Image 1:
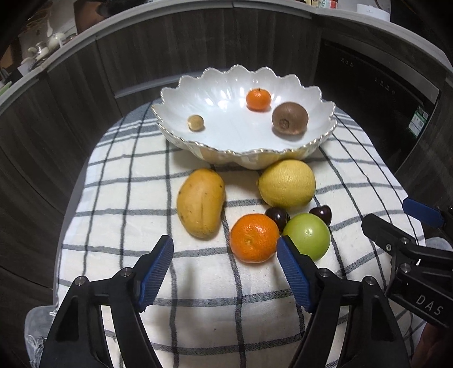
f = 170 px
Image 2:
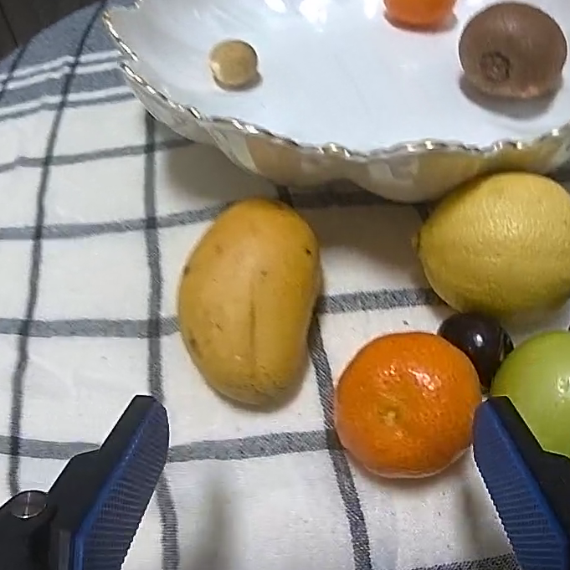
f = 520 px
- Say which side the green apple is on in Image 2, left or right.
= right
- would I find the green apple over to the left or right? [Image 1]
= right
